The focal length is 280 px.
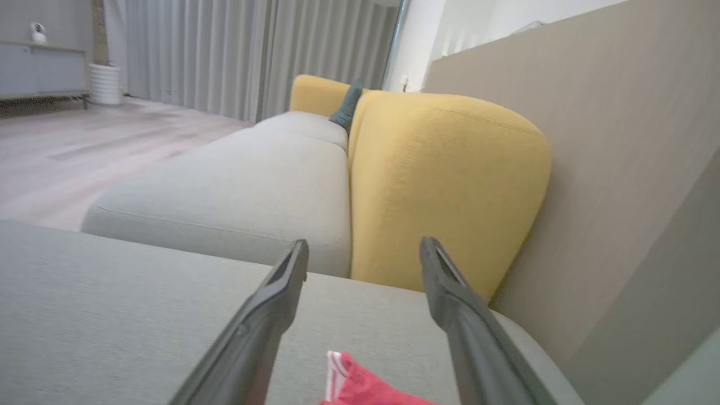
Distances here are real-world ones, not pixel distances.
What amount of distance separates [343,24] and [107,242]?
3578 millimetres

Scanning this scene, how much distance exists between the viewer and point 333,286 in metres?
0.425

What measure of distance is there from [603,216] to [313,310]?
0.461 metres

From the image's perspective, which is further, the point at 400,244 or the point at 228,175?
the point at 228,175

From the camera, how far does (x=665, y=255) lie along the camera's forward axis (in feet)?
1.145

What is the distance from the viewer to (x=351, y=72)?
3334 mm

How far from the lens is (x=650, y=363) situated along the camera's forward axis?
0.448 meters

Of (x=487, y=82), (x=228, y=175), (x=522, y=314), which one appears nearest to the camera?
(x=522, y=314)

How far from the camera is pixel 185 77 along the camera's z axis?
127.65 inches

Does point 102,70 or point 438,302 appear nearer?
point 438,302

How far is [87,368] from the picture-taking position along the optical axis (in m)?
0.225

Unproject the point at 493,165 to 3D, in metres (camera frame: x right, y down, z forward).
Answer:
(0.223, -0.100, 0.462)

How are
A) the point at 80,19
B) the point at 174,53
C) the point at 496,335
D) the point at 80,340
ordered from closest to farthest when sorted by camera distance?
the point at 496,335
the point at 80,340
the point at 80,19
the point at 174,53

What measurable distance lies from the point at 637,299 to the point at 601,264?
63mm

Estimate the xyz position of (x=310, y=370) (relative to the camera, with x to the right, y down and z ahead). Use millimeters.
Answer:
(-49, 146, 276)

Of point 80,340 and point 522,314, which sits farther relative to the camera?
point 522,314

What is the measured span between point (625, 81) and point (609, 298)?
33.9 cm

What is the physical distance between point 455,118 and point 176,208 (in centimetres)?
56.4

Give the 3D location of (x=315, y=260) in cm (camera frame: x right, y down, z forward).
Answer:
(-9.5, 7.6, 59.1)

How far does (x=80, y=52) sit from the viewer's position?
2169mm

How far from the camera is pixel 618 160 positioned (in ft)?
1.348

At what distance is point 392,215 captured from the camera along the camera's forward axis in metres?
0.509

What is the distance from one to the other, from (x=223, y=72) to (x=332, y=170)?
3.088 meters
